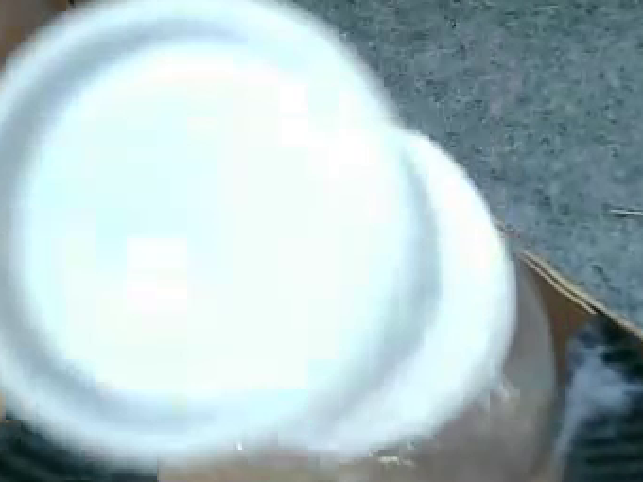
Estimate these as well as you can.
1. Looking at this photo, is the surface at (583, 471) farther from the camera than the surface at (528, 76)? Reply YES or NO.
NO
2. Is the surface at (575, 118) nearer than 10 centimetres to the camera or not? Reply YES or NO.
NO
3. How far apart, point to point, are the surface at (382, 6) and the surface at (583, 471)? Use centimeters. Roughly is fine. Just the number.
15
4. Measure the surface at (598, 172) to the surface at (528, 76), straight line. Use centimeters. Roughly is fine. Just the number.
3
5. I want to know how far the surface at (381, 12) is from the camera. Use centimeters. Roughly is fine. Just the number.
21
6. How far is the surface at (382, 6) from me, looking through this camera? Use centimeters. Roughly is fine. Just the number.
21
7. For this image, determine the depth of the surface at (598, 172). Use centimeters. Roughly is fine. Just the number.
19
